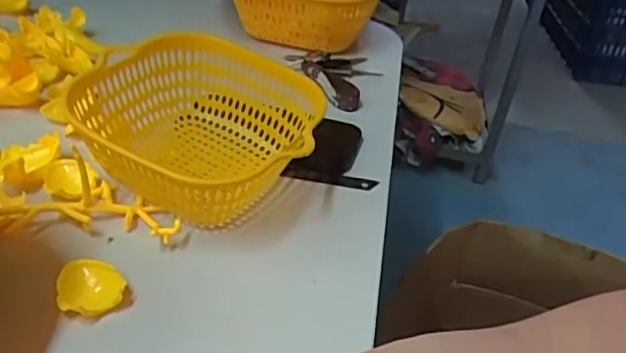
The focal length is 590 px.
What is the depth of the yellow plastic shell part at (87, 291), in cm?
36.3
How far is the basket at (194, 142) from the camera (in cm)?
45.1
